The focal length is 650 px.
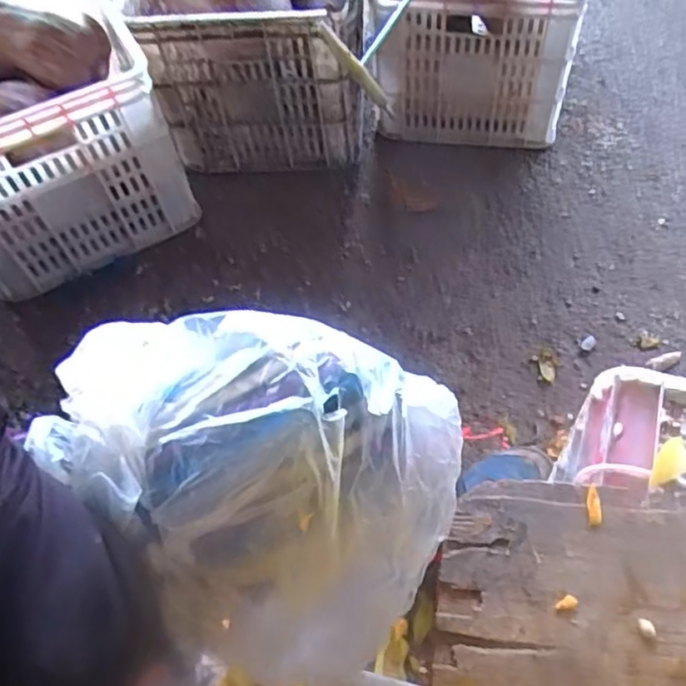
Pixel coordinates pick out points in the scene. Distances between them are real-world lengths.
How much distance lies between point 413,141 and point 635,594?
955 mm

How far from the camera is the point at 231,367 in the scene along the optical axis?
0.408 metres

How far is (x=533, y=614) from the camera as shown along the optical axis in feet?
1.382

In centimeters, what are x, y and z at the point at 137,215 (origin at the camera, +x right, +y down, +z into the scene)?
(-31.7, -19.8, 106.7)

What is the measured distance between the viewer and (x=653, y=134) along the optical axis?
1224mm

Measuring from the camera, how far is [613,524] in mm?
449

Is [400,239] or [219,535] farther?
[400,239]

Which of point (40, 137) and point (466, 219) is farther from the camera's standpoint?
point (466, 219)

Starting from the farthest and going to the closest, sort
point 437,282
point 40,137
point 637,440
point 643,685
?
point 437,282 → point 40,137 → point 637,440 → point 643,685

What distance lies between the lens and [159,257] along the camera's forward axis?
1.117 m

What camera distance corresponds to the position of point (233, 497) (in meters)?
0.388

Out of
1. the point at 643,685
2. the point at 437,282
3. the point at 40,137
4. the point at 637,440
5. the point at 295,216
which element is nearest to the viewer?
the point at 643,685

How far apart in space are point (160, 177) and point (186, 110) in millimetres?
140

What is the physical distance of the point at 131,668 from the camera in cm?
35.2

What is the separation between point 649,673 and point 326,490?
245 mm

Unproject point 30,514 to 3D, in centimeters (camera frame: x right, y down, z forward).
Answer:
(-16.4, 9.2, 35.9)

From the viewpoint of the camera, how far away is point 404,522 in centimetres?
39.1

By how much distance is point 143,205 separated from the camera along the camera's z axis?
1.060 metres

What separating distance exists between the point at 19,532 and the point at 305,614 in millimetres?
178

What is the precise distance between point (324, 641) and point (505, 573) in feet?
0.436

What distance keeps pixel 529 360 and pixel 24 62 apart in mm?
863

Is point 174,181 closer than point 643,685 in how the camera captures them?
No

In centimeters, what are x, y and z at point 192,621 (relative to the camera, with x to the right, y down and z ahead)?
(-9.2, 17.4, 40.8)
